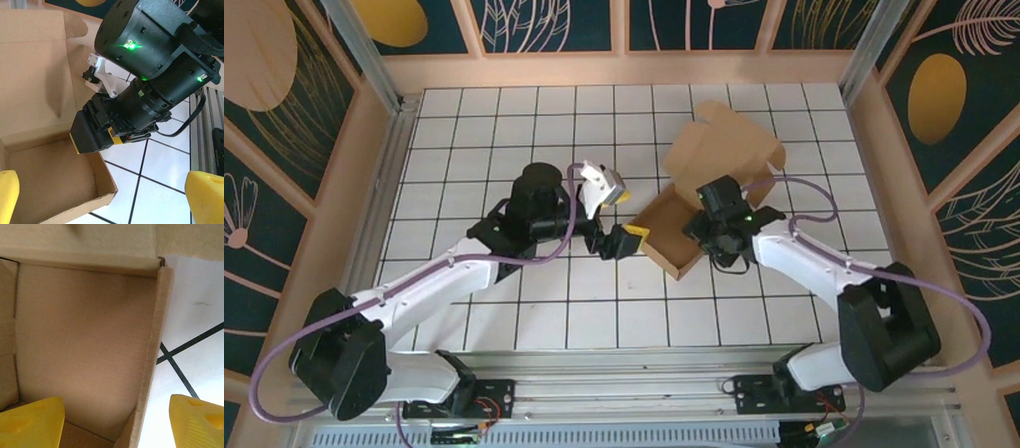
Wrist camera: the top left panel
What do the fingertips have to move, sideways, up/down and forward/back, to reach the box located at (43,182)?
left: 9.6 cm, then down: 17.3 cm, then forward: 15.9 cm

